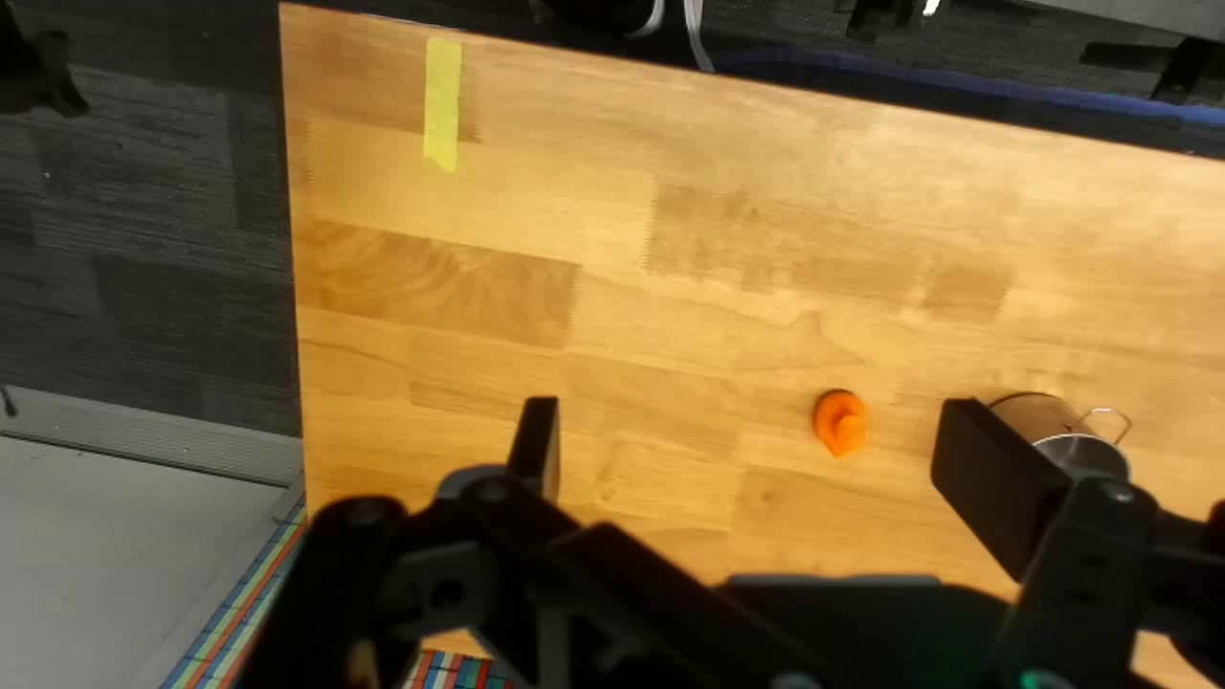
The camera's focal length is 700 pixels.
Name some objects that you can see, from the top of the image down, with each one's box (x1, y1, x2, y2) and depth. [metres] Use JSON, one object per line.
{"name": "yellow tape strip", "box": [423, 37, 462, 172], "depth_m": 0.486}
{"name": "orange rubber duck", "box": [813, 389, 866, 457], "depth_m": 0.554}

